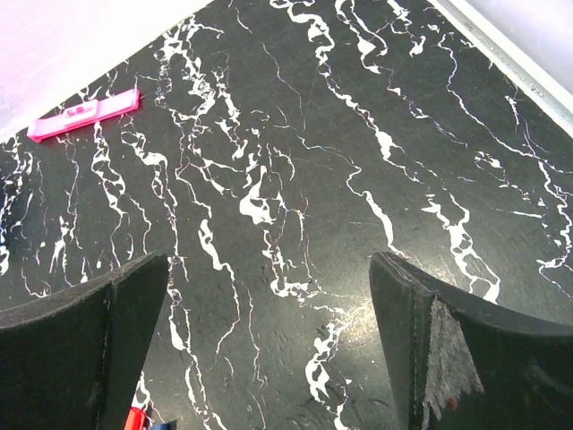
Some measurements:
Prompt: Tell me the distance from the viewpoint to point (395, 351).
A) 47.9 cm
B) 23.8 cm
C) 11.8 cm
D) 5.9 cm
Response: C

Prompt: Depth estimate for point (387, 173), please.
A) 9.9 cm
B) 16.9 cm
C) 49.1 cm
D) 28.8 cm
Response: D

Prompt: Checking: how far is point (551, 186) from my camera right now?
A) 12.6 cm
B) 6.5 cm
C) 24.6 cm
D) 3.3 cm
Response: C

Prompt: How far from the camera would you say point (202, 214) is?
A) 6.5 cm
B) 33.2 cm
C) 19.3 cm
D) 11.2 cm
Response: B

